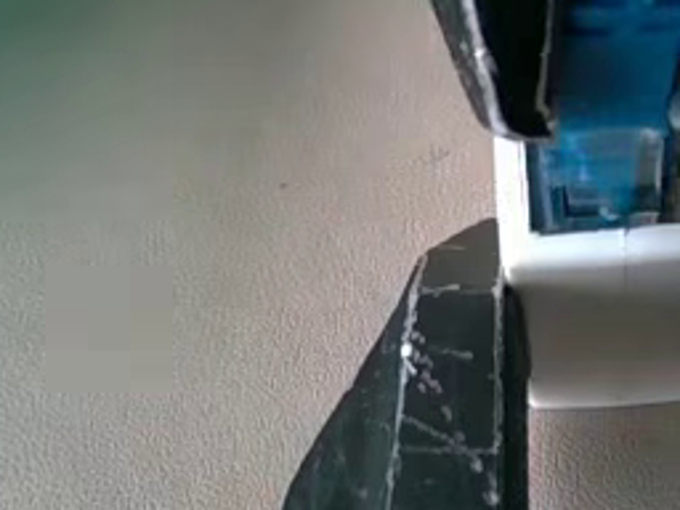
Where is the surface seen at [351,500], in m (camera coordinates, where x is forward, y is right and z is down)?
(0.064, 0.001, 0.015)

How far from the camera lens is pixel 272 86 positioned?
0.414ft

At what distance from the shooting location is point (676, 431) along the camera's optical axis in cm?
9.2

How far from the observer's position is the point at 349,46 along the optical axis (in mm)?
127

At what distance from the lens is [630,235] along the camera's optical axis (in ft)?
0.253

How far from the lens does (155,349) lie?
11.4cm

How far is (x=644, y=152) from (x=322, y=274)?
49 millimetres

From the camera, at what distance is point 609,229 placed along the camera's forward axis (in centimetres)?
7.8

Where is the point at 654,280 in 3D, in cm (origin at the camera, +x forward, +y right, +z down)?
(7.9, 2.4, 0.2)

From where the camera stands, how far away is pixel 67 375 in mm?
115

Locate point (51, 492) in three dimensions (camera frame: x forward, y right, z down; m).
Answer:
(0.110, -0.028, 0.023)

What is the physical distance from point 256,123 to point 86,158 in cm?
2.0

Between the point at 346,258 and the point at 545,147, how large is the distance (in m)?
0.044

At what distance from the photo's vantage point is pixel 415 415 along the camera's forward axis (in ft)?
0.220

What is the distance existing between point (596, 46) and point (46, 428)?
0.074 metres

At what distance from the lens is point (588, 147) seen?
71 millimetres
